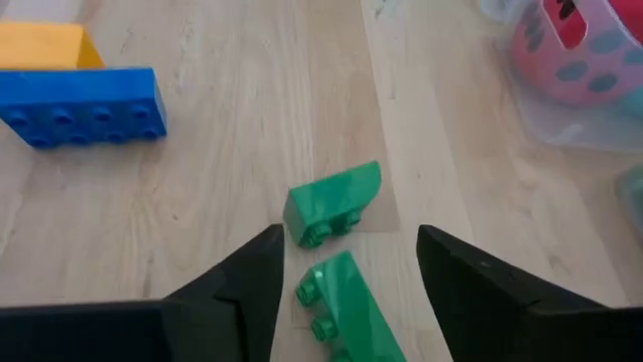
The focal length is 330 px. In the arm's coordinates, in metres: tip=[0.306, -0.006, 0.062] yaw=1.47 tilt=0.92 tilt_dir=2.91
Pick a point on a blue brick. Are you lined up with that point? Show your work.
Blue brick: at (72, 107)
Spot straight below the gripper: (334, 266)
Error right in the picture: about -0.123 m
Error up in the picture: about 0.065 m
Picture right, in the arm's axes = (cos(yaw), sin(yaw)) = (cos(1.47), sin(1.47)) = (0.101, 0.995)
Picture up, in the arm's axes = (-sin(yaw), cos(yaw)) = (-0.995, 0.101)
Move = error right * picture right + error up * picture up = -0.123 * (0.101, 0.995) + 0.065 * (-0.995, 0.101) = (-0.077, -0.116) m
New position = tip + move = (0.306, -0.006) + (-0.077, -0.116) = (0.229, -0.122) m
Length of the move = sqrt((-0.077)^2 + (-0.116)^2) = 0.139 m
Lined up (within 0.02 m)? 0.139 >= 0.02, so no
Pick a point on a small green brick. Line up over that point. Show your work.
Small green brick: at (327, 202)
Spot straight below the gripper: (334, 266)
Error right in the picture: about -0.004 m
Error up in the picture: about 0.028 m
Picture right, in the arm's axes = (cos(yaw), sin(yaw)) = (cos(1.47), sin(1.47)) = (0.101, 0.995)
Picture up, in the arm's axes = (-sin(yaw), cos(yaw)) = (-0.995, 0.101)
Move = error right * picture right + error up * picture up = -0.004 * (0.101, 0.995) + 0.028 * (-0.995, 0.101) = (-0.028, -0.001) m
New position = tip + move = (0.306, -0.006) + (-0.028, -0.001) = (0.278, -0.007) m
Length of the move = sqrt((-0.028)^2 + (-0.001)^2) = 0.028 m
Lined up before moving (within 0.02 m)? 0.028 >= 0.02, so no
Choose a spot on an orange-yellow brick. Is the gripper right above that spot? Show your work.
Orange-yellow brick: at (41, 45)
Spot straight below the gripper: (334, 266)
Error right in the picture: about -0.145 m
Error up in the picture: about 0.096 m
Picture right, in the arm's axes = (cos(yaw), sin(yaw)) = (cos(1.47), sin(1.47)) = (0.101, 0.995)
Picture up, in the arm's axes = (-sin(yaw), cos(yaw)) = (-0.995, 0.101)
Move = error right * picture right + error up * picture up = -0.145 * (0.101, 0.995) + 0.096 * (-0.995, 0.101) = (-0.110, -0.135) m
New position = tip + move = (0.306, -0.006) + (-0.110, -0.135) = (0.196, -0.141) m
Length of the move = sqrt((-0.110)^2 + (-0.135)^2) = 0.174 m
Lined up (within 0.02 m)? 0.174 >= 0.02, so no
